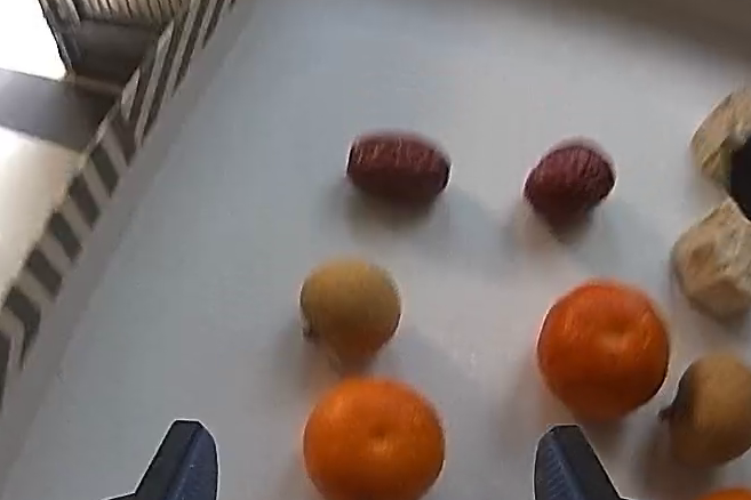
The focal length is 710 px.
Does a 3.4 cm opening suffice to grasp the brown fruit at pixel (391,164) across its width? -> yes
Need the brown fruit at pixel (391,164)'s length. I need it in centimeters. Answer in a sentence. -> It's 2.9 cm long.
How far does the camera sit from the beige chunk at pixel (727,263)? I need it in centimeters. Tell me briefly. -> 17.8 cm from the camera.
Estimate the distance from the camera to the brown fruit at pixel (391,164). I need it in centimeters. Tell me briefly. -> 19.4 cm from the camera.
